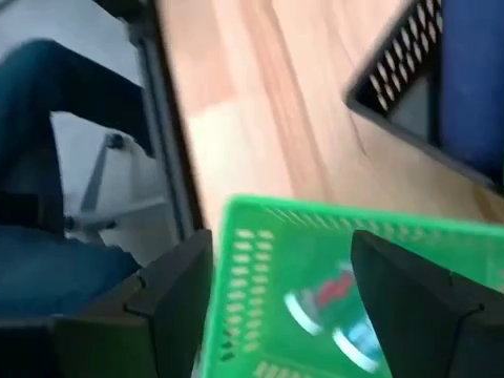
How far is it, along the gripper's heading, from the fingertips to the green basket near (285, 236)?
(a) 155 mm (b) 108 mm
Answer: b
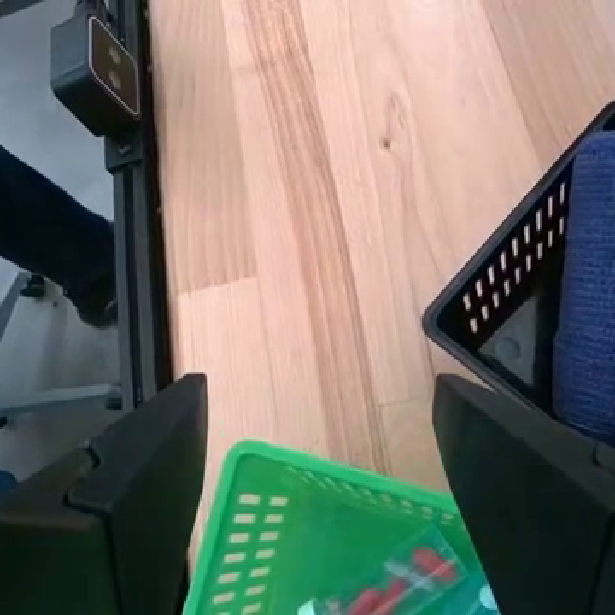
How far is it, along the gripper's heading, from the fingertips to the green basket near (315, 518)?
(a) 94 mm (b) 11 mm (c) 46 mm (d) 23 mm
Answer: a
